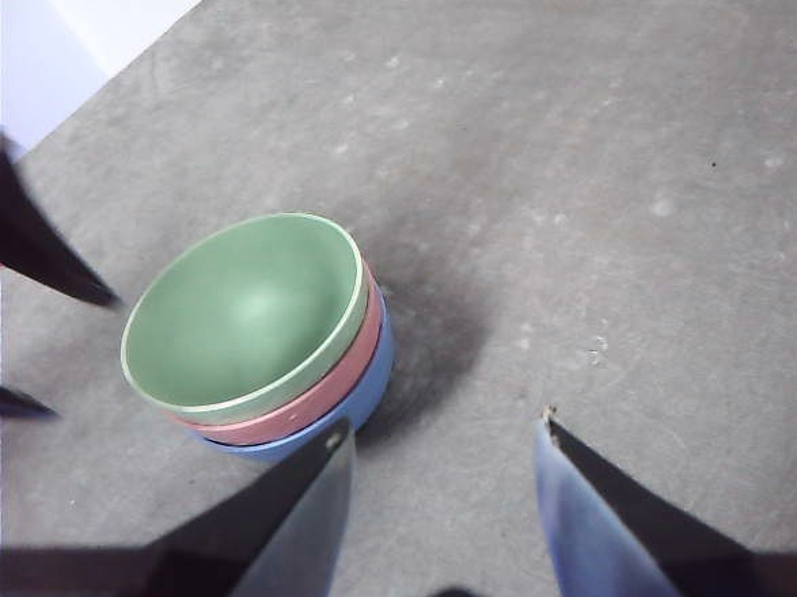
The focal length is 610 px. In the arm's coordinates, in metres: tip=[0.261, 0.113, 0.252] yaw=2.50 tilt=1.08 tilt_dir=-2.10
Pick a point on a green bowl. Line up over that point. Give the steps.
Green bowl: pixel (243, 312)
Where the gripper would land: below the picture
Offset right in the picture ≈ -0.186 m
Offset up in the picture ≈ 0.217 m
Picture right, in the arm's axes = (cos(yaw), sin(yaw)) = (cos(2.50), sin(2.50)) = (-0.801, 0.598)
Picture up, in the arm's axes = (-sin(yaw), cos(yaw)) = (-0.598, -0.801)
Move = offset right * picture right + offset up * picture up = -0.186 * (-0.801, 0.598) + 0.217 * (-0.598, -0.801) = (0.019, -0.285) m
Goal = tip + move = (0.261, 0.113) + (0.019, -0.285) = (0.280, -0.172) m
Length of the move = sqrt(0.019^2 + (-0.285)^2) = 0.286 m
Already lined up (within 0.02 m)? 0.286 >= 0.02, so no
